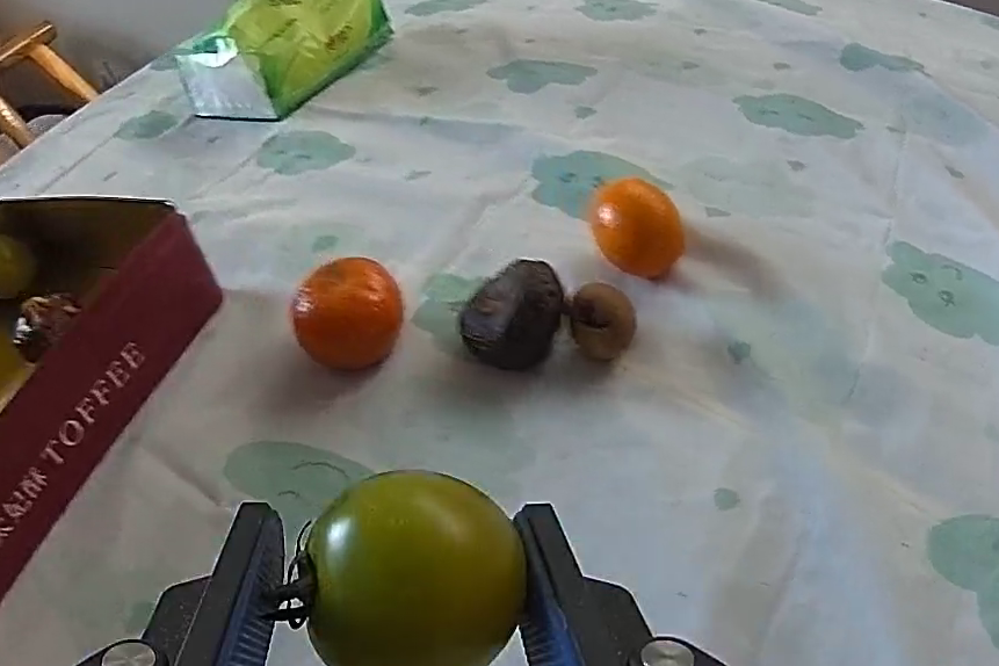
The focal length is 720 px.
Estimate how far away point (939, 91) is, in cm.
30.5
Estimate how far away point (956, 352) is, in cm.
19.5
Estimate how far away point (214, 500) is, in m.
0.237
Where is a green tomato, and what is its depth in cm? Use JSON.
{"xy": [414, 595], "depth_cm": 9.3}
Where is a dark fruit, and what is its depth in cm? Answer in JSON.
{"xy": [512, 316], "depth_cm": 23.2}
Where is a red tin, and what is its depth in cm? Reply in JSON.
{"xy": [73, 436], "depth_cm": 25.2}
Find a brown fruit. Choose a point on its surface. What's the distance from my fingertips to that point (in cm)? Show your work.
Where the fingertips would meet: pixel (399, 537), depth ≈ 12.9 cm
Brown fruit: pixel (603, 321), depth ≈ 22.7 cm
Ahead = object depth - fingertip depth = 22.7 - 12.9 = 9.8 cm
Right of the fingertips ≈ 6.8 cm
Down from the fingertips ≈ -4.3 cm
Total distance = √(ahead² + right² + down²) = √(9.8² + 6.8² + (-4.3)²) = 12.7 cm
